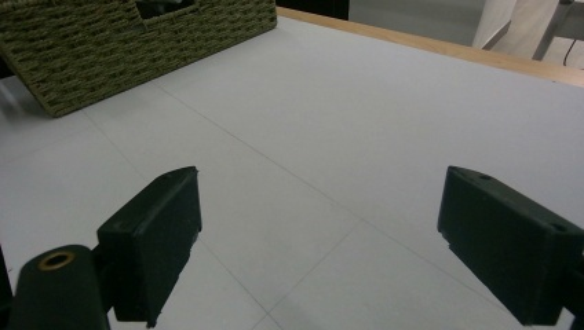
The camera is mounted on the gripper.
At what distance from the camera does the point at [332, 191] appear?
The point at [332, 191] sits about 0.242 metres away.
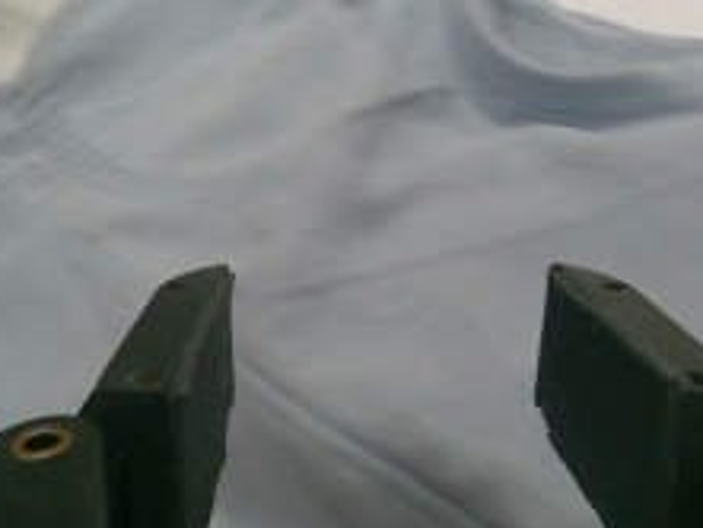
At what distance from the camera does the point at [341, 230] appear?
The point at [341, 230] sits about 0.206 metres away.
